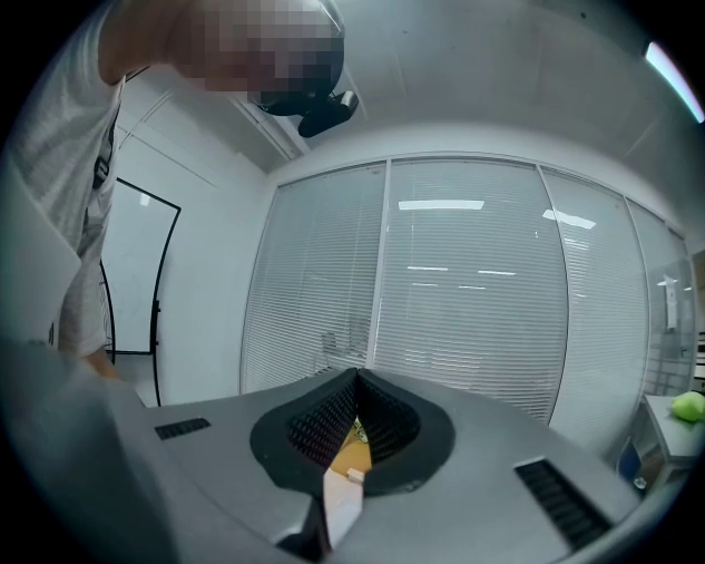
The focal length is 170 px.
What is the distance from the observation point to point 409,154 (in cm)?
103.1

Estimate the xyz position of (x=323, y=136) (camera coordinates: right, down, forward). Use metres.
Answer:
(-0.330, -1.630, 1.534)

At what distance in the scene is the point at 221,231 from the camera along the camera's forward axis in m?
1.382

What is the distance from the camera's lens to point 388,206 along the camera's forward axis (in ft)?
3.451

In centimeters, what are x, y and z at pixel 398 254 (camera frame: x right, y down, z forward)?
(27.1, -16.3, 97.1)

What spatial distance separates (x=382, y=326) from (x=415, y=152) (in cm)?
126.1

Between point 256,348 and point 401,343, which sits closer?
point 401,343

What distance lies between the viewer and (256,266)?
4.919 feet

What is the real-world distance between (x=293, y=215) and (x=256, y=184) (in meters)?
0.875

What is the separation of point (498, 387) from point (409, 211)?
113.4cm

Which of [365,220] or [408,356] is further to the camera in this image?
[365,220]

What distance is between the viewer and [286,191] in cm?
155.1

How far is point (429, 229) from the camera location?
3.013ft

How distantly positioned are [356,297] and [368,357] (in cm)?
36.5

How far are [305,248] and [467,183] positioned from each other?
1.226 meters

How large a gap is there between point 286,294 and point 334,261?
0.479 meters

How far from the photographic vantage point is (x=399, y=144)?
3.662 feet

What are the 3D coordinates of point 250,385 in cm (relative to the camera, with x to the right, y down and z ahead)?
(-96.1, 95.9, 128.6)

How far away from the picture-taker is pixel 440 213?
0.904m

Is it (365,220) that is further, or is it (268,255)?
(268,255)

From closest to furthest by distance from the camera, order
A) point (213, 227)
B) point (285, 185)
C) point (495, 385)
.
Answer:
point (495, 385)
point (213, 227)
point (285, 185)

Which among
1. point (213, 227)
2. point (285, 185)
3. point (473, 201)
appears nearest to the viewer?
point (473, 201)

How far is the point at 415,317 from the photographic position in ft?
2.854
